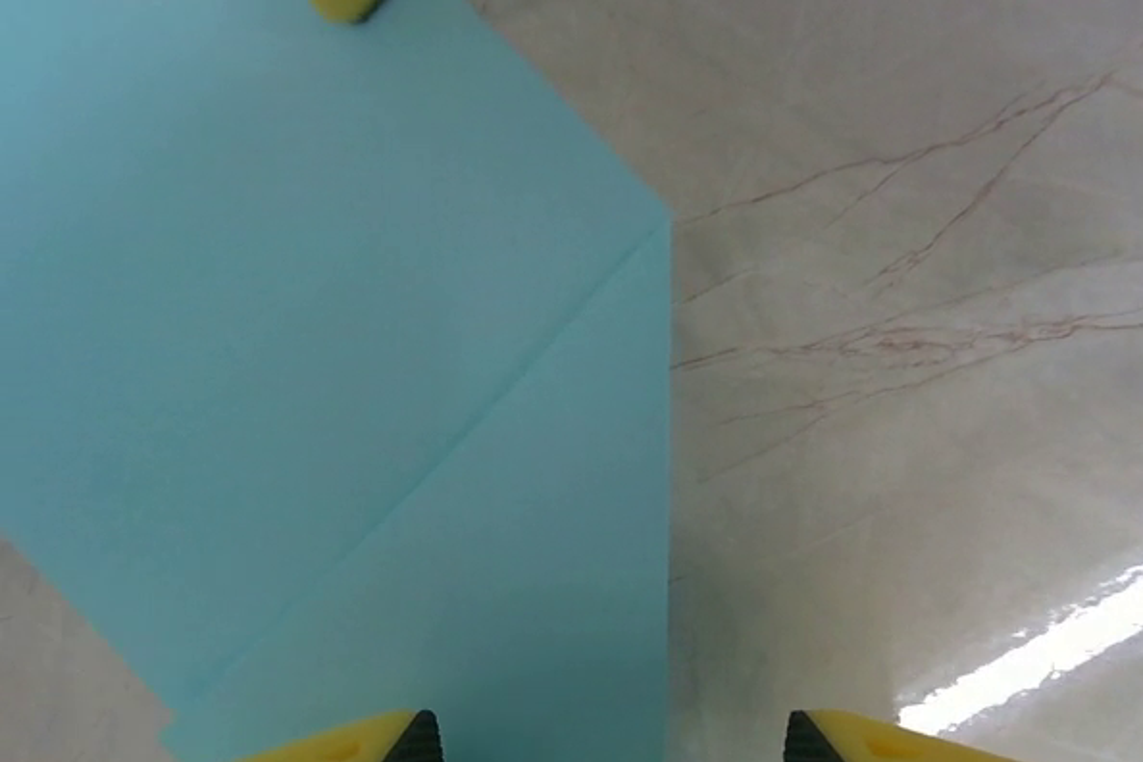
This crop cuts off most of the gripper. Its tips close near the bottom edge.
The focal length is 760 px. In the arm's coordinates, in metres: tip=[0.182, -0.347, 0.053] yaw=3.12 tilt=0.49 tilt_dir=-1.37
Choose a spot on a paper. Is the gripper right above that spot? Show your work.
Paper: pixel (297, 239)
Going straight down, the gripper lands at: (633, 677)
Offset right in the image ≈ -0.060 m
Offset up in the image ≈ 0.077 m
Image right, in the arm's axes = (cos(yaw), sin(yaw)) = (cos(3.12), sin(3.12)) = (-1.000, 0.022)
Image up, in the arm's axes = (-sin(yaw), cos(yaw)) = (-0.022, -1.000)
Move = offset right · image right + offset up · image up = -0.060 · (-1.000, 0.022) + 0.077 · (-0.022, -1.000) = (0.058, -0.078) m
New position = tip + move = (0.182, -0.347) + (0.058, -0.078) = (0.240, -0.425) m
Distance to move = √(0.058² + (-0.078)²) = 0.097 m
Lined up (within 0.02 m)? 0.097 ≥ 0.02, so no
